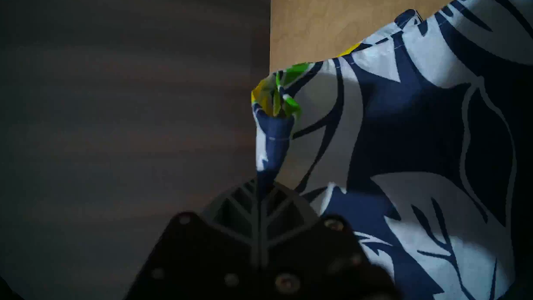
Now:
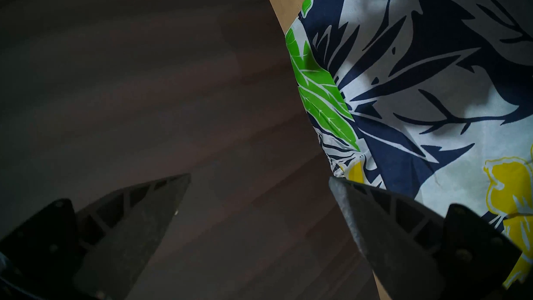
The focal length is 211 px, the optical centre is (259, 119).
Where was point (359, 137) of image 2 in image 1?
hidden
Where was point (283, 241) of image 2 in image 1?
hidden
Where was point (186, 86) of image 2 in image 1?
[194, 80]
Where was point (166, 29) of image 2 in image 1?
[198, 21]
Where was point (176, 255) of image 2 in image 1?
[121, 223]
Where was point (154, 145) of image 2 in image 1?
[142, 121]
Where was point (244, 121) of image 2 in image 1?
[233, 131]
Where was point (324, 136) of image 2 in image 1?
hidden
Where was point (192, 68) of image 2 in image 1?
[206, 65]
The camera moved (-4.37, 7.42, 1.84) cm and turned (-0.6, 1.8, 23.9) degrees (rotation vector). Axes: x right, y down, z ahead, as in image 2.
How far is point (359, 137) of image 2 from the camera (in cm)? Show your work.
In image 1: hidden, so can't triangulate
Depth by eye ≈ 23.8 cm
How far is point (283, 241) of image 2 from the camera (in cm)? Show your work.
In image 1: hidden, so can't triangulate
Depth by eye ≈ 81.4 cm
